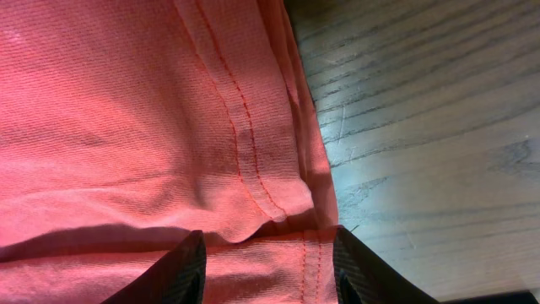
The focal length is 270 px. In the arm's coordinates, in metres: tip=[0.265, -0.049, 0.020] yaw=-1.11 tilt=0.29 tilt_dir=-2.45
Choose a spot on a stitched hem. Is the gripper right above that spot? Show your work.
Stitched hem: at (245, 152)
Going straight down, the gripper lands at: (263, 206)
Offset right in the image ~ -0.005 m
Offset up in the image ~ 0.027 m
Image right, in the arm's axes = (cos(yaw), sin(yaw)) = (cos(-1.11), sin(-1.11)) = (0.445, -0.896)
Image up, in the arm's axes = (-sin(yaw), cos(yaw)) = (0.896, 0.445)
Move = offset right * image right + offset up * image up = -0.005 * (0.445, -0.896) + 0.027 * (0.896, 0.445) = (0.022, 0.016) m
Goal = tip + move = (0.265, -0.049) + (0.022, 0.016) = (0.287, -0.033) m
Distance to move = sqrt(0.022**2 + 0.016**2) = 0.027 m
Lined up (within 0.02 m)? 0.027 >= 0.02, so no
